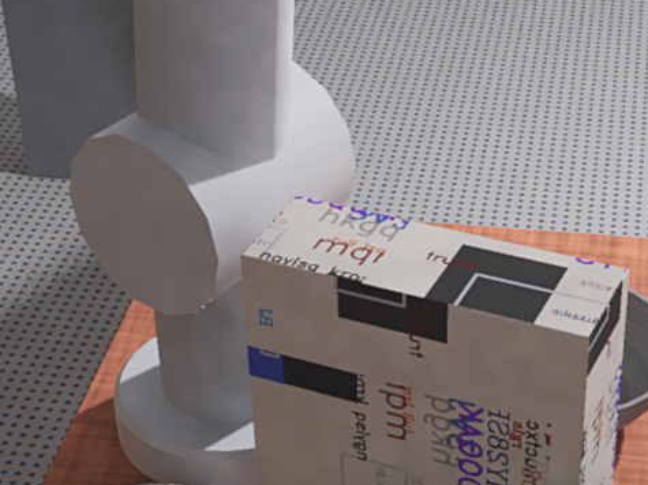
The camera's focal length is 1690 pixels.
[request] Which sits closer to the camera, the box near (437, 405) or point (635, 354), in this frame?
[reply] the box near (437, 405)
[request] For this image, is the camera closer to point (239, 461) or not, when compared with point (359, 416)?
[reply] no
[request] Let me know the depth of point (469, 356). Say it as you would aloud.
[reply] seven hundred eighty-five millimetres
[request] Distance from the box near (437, 405) to point (163, 309)? Say it as you would aloud.
[reply] one hundred ninety-seven millimetres
[request] Give the depth of point (163, 309) relative to the camera. Say it as you would aloud.
[reply] nine hundred thirty-eight millimetres
[request] Between point (624, 414) and point (635, 354), what's the distance? Say it as you would aloud.
[reply] ninety-four millimetres
[request] distance camera point (14, 386)
Say it as you would aloud.
[reply] two thousand two hundred eighty-nine millimetres
[request] From the camera, how far is point (624, 414)? Say it as you would aloud.
[reply] nine hundred seventy-six millimetres
